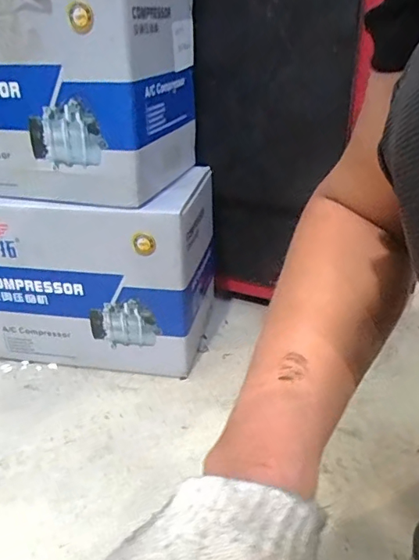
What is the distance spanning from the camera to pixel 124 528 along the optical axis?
42.6 cm

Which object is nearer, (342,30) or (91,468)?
(91,468)

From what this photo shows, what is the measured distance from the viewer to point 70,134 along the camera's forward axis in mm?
505

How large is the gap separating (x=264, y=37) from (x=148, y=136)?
188mm

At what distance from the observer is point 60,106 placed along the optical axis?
1.625ft

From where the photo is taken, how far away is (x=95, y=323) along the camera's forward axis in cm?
60.2

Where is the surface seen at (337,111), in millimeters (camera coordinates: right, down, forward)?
(155, -204, 605)

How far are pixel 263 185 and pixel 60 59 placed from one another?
0.292 meters

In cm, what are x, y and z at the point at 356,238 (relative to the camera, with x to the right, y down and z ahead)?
(9.5, -2.7, 32.1)

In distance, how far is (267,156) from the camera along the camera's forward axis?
62.7 cm

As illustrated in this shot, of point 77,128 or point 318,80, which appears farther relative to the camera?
point 318,80

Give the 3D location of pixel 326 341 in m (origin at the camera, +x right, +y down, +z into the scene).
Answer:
(0.065, 0.035, 0.275)

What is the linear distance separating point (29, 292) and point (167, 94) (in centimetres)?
28.7

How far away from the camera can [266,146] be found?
2.029 ft

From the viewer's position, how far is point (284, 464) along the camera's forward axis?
8.54 inches

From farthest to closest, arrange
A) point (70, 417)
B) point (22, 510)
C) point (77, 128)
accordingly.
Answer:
1. point (70, 417)
2. point (77, 128)
3. point (22, 510)

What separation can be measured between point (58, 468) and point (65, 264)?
224 mm

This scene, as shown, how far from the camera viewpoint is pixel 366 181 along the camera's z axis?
32.4cm

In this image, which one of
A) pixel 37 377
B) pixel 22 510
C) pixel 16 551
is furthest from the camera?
pixel 37 377

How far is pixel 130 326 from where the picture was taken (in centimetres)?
59.4

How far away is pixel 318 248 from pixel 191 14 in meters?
0.408

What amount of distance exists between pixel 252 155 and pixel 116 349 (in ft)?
0.977

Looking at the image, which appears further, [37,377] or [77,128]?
[37,377]
